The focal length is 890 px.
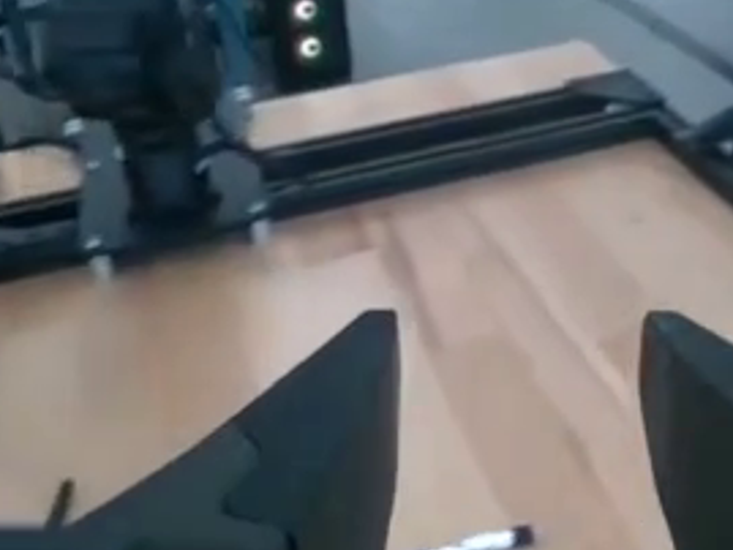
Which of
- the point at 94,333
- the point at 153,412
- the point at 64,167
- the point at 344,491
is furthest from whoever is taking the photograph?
the point at 64,167

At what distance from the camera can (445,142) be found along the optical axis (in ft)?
2.256

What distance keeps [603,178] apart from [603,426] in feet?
0.807

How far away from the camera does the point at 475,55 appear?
2751mm

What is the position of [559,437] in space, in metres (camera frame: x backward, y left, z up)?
(-0.450, -0.099, -0.082)

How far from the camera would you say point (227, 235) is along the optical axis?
0.629m

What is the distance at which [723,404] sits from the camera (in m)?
0.082

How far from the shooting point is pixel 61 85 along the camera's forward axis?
21.17 inches

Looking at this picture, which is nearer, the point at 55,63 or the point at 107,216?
the point at 55,63

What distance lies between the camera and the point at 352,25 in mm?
3022

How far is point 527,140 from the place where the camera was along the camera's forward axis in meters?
0.666

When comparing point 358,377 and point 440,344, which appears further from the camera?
point 440,344

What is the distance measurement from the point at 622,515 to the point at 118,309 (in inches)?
13.08

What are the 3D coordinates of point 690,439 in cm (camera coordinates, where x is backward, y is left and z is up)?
(-8.9, -3.3, -1.7)

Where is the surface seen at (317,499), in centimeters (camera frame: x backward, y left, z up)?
(-7.1, 0.4, -1.7)

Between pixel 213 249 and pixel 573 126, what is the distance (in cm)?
28.9

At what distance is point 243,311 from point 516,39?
247.7 centimetres

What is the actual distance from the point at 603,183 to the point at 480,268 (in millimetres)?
133

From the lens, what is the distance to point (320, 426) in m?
0.077

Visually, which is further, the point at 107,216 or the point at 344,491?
the point at 107,216

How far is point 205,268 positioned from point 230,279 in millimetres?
24

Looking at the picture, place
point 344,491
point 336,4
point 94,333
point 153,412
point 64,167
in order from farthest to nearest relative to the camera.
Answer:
point 336,4 > point 64,167 > point 94,333 > point 153,412 > point 344,491

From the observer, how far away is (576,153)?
67.1cm
